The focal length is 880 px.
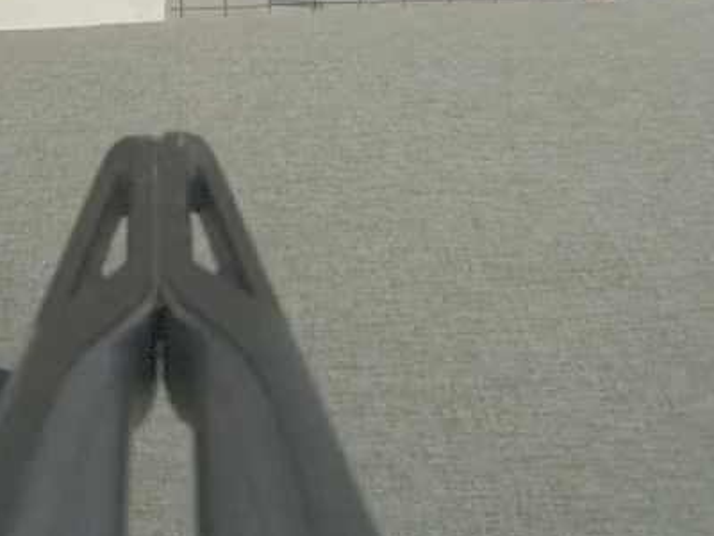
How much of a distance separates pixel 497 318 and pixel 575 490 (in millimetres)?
56

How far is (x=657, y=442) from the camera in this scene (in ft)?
0.878

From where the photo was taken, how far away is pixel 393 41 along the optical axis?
408 mm

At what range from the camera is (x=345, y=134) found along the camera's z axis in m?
0.351

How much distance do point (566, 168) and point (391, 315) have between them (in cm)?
10.0

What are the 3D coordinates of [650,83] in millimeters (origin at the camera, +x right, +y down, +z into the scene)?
(117, -77, 391)

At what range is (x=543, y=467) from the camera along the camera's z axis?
25.8cm

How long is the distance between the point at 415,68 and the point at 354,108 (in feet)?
0.135

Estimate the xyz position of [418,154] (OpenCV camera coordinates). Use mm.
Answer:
(22, -43, 345)

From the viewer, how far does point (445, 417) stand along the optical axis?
10.42 inches

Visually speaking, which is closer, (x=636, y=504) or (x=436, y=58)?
(x=636, y=504)

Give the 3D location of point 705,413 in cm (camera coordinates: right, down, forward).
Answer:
(9.0, 3.7, 27.6)

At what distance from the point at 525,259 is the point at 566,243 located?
16mm

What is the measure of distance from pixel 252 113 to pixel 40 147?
88mm

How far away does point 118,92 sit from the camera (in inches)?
14.45

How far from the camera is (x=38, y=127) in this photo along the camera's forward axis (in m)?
0.343

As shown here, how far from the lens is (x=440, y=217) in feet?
1.052

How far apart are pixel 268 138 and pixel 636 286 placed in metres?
0.135

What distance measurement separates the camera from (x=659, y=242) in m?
0.321
